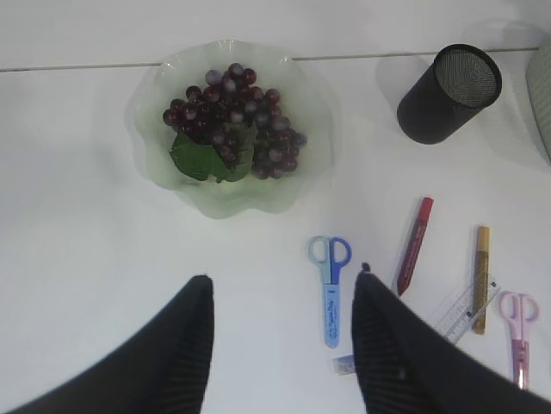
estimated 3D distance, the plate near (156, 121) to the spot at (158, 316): 0.40 m.
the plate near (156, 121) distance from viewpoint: 0.47 m.
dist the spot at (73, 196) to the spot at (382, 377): 0.46 m.
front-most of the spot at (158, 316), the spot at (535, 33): The spot at (158, 316).
